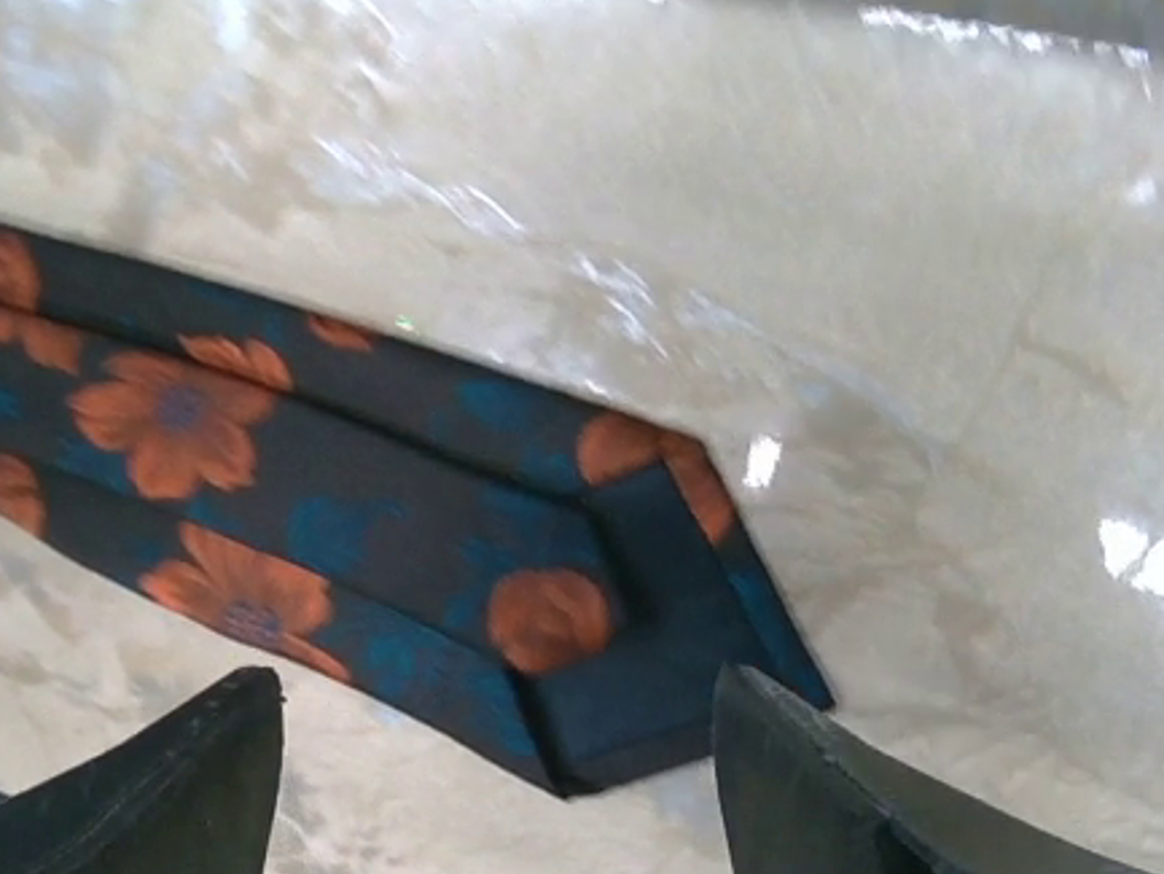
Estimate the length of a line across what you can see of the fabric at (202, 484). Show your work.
True span: about 7.0 cm
Edges: (163, 603), (265, 300)
Span in the image = sqrt((265 - 163)^2 + (603 - 300)^2) = 320 px
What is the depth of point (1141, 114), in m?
0.149
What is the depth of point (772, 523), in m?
0.188
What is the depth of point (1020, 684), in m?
0.179
